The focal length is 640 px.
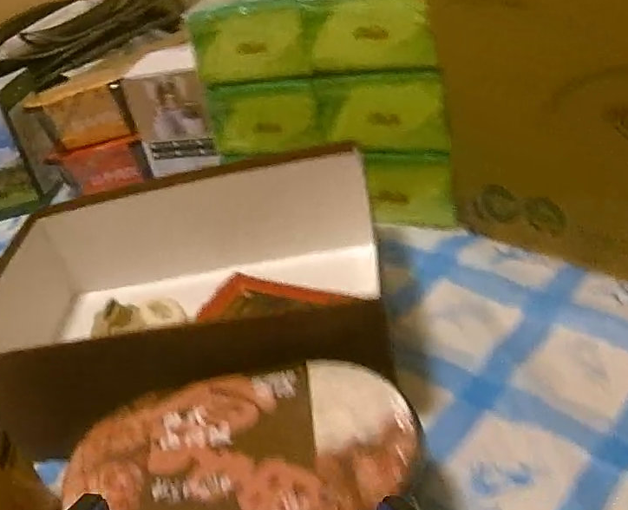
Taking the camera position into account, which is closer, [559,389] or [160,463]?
[160,463]

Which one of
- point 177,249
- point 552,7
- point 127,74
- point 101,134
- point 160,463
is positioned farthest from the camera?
point 101,134

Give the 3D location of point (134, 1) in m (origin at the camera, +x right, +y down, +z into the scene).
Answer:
(-0.428, -0.651, 1.504)

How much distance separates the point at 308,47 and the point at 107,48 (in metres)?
0.960

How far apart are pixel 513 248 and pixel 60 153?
63.4 centimetres

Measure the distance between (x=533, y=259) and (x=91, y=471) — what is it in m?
0.419

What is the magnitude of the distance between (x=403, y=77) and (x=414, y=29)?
49 millimetres

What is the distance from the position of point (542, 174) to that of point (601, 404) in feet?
0.687

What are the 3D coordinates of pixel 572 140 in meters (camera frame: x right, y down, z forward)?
(0.211, -0.098, 0.499)

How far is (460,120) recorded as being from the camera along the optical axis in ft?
1.905

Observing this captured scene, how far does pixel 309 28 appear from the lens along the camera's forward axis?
611 mm

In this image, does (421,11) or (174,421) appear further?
(421,11)

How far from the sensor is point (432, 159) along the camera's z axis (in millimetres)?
628

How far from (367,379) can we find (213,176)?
30.3 centimetres

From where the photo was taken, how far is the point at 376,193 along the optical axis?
67.1 cm

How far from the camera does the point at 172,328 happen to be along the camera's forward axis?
406mm

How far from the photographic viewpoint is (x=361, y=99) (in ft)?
2.062

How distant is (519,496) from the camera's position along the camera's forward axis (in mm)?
380

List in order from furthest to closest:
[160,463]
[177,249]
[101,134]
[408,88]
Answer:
[101,134] → [177,249] → [408,88] → [160,463]

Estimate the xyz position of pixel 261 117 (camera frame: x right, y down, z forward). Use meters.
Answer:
(-0.053, -0.147, 0.681)

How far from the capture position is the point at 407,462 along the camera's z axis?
1.060 feet

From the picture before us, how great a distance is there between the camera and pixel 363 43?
59.8cm
